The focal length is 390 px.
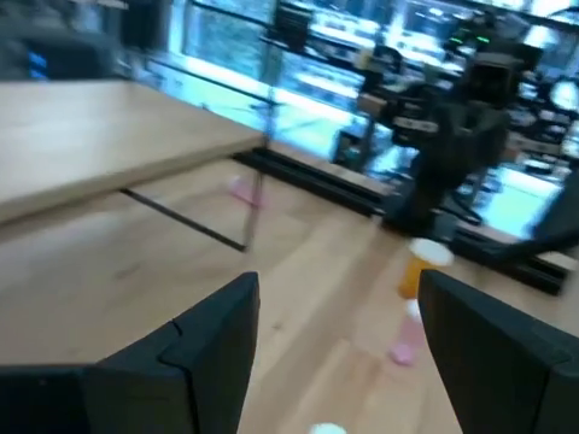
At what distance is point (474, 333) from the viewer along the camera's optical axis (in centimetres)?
7.6

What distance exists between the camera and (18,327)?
30.9cm

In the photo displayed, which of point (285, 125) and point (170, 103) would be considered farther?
point (285, 125)

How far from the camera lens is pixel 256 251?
483mm

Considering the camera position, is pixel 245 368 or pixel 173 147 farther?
pixel 173 147

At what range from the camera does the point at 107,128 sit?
1.051 feet

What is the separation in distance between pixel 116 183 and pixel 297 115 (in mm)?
4181

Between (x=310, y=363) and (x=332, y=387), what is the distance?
0.03 m

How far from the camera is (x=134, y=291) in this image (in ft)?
1.23

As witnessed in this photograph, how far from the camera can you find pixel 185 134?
350 millimetres

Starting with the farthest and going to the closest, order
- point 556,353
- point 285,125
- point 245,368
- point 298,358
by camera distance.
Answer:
point 285,125, point 298,358, point 245,368, point 556,353

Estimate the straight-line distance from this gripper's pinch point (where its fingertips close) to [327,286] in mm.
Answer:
349

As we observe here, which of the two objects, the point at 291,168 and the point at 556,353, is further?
the point at 291,168

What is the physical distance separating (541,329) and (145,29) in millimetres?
4871

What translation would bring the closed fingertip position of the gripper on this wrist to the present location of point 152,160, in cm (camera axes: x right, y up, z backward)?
(-11.2, 6.0, -17.5)

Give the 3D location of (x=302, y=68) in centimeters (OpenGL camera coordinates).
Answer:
(13.8, 159.8, -419.8)

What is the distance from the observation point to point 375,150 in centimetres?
219.4

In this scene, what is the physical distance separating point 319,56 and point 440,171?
3856 mm

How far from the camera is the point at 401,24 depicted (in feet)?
12.09

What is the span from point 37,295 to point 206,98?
4.17 metres

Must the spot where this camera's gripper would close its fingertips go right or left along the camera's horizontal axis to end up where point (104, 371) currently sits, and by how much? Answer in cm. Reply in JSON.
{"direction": "left", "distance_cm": 3.3}

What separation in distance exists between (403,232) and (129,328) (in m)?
0.44

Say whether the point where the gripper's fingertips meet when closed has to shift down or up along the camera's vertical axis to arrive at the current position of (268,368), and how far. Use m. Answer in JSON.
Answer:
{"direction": "down", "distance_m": 0.107}

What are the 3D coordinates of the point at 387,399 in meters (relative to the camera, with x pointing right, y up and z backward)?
(0.083, -0.154, -0.324)

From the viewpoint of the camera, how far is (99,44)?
10.487ft

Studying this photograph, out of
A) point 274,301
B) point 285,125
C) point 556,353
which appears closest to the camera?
point 556,353

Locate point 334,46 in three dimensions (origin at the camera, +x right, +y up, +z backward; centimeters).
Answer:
(46.4, 174.3, -398.1)
